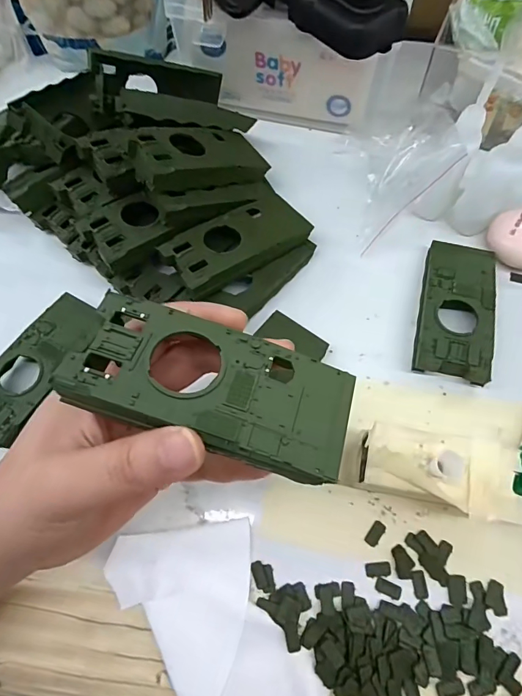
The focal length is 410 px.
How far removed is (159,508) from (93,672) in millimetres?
85

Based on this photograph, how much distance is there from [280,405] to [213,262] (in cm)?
15.1

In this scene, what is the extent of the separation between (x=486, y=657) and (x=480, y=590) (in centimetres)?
3.1

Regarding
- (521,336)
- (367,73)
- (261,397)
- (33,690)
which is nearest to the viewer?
(261,397)

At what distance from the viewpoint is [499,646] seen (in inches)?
8.67

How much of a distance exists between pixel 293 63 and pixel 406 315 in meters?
0.218

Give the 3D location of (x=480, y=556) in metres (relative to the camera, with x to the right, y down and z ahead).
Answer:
(0.126, 0.119, 0.236)

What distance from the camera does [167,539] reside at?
0.767 feet

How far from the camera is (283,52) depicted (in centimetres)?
32.0

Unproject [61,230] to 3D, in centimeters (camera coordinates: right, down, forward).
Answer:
(-15.2, -9.0, 31.5)

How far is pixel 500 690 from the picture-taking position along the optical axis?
214 mm

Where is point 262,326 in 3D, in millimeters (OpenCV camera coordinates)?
(1, -15, 284)

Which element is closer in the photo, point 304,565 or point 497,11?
point 304,565

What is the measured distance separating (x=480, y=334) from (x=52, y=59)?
468 mm

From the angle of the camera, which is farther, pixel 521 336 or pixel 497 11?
pixel 497 11

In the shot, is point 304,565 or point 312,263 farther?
point 312,263

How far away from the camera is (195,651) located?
0.722 feet

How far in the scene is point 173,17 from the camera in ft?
1.028

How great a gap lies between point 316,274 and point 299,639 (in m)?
0.229

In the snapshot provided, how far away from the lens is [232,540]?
0.242m

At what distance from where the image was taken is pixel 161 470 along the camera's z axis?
0.452ft

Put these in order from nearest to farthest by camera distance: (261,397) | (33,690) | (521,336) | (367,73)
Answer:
(261,397), (33,690), (521,336), (367,73)

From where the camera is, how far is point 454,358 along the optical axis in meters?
0.263
